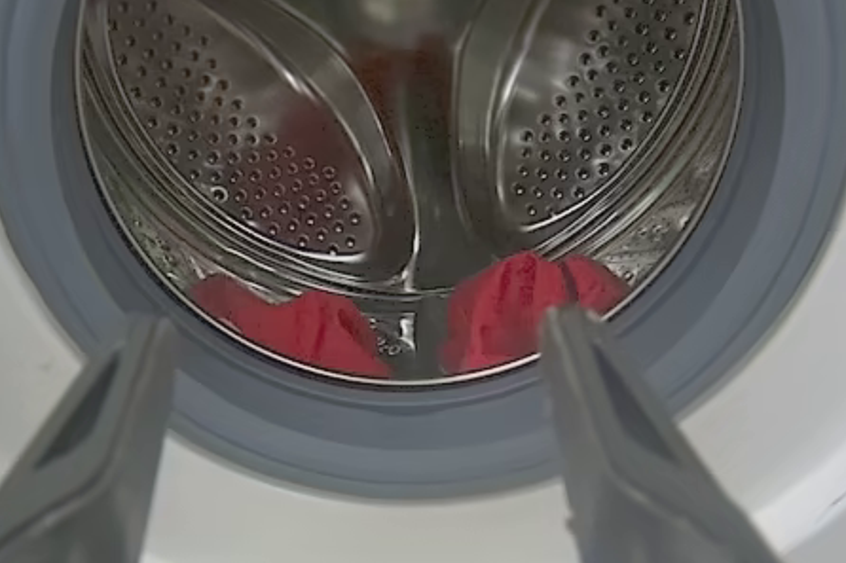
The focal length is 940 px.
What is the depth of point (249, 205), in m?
0.810
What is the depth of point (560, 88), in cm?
75.2
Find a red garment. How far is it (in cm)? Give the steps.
Pixel: (505, 300)
Edges: (444, 348), (596, 262)
Size in the image = sqrt((596 - 444)^2 + (348 - 262)^2) = 175 px
Real size: about 10.2 cm
Depth = focal length * real size / size in the image = 940 * 10.2 / 175 = 54.8 cm
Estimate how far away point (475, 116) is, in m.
0.758
